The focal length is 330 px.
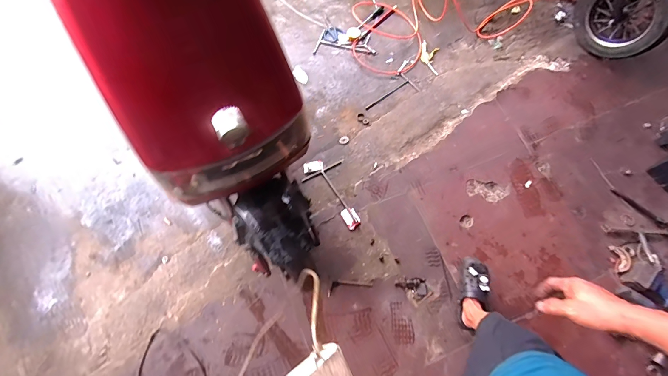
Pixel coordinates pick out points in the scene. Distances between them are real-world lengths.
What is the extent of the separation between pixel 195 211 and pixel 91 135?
2.205ft

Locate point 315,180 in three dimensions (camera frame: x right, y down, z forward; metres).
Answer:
(-0.081, -0.030, 1.403)

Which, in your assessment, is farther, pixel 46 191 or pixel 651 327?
pixel 46 191

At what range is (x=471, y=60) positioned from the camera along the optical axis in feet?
5.550

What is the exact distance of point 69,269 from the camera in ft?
4.303

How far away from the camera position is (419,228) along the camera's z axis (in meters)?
1.320

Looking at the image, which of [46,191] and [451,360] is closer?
[451,360]

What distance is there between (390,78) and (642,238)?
1241 mm

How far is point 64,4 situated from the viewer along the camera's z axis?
51.9cm

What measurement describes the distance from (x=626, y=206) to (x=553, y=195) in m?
0.277

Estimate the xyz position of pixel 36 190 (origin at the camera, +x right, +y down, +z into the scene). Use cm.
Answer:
(-130.9, 1.0, 143.8)

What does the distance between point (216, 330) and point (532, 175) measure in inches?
55.42

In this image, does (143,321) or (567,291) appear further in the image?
(143,321)

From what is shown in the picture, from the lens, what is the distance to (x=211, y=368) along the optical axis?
1158 mm

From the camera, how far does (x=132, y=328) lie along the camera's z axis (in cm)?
121.0

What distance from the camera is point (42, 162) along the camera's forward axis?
4.847ft

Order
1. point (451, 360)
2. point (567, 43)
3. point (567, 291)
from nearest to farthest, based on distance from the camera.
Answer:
point (567, 291), point (451, 360), point (567, 43)

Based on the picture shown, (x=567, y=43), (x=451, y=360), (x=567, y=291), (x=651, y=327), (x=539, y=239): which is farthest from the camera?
(x=567, y=43)

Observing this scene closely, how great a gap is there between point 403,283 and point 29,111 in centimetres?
210.6

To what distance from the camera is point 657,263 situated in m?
1.218

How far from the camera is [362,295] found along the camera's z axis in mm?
1232

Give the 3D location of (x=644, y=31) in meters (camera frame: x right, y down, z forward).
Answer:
(1.293, -0.650, 1.360)

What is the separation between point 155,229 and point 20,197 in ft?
2.132
